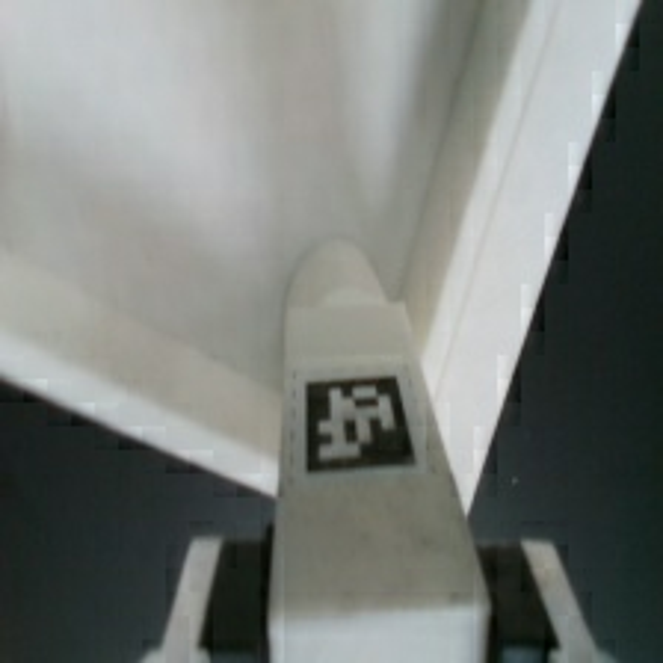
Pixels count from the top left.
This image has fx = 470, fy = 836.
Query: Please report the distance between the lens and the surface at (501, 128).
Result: 121 mm
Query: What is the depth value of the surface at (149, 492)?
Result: 160 mm
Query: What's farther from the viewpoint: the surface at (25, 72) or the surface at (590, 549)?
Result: the surface at (590, 549)
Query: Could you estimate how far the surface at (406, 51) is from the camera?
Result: 140 mm
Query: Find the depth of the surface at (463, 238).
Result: 127 mm
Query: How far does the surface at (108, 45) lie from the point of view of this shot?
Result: 128 mm
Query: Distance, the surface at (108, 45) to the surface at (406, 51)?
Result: 84 mm
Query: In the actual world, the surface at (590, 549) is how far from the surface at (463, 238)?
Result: 120 mm
